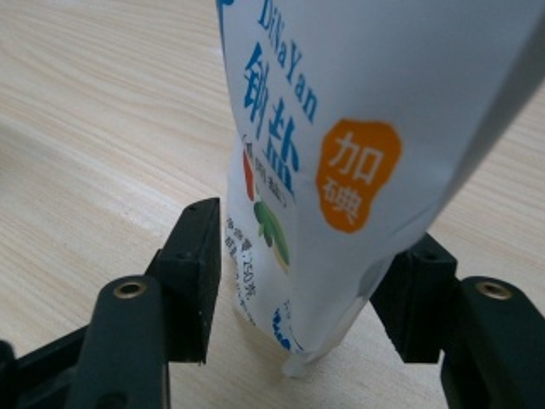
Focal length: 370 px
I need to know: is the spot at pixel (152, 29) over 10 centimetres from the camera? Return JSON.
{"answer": true}
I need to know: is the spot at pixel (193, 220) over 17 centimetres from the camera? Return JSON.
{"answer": false}
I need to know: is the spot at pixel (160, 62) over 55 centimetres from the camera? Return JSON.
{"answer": false}
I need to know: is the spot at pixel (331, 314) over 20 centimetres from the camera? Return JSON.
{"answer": false}
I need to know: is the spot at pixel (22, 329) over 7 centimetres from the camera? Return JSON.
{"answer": true}
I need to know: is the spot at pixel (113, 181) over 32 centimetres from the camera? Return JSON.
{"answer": false}
